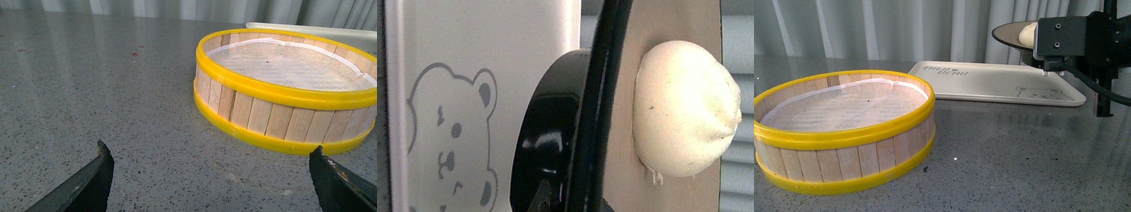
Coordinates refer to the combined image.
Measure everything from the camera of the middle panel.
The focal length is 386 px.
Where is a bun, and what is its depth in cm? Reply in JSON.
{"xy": [688, 110], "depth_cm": 13.9}
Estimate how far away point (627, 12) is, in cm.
7.2
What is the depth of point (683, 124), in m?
0.140
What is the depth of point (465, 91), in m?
0.222
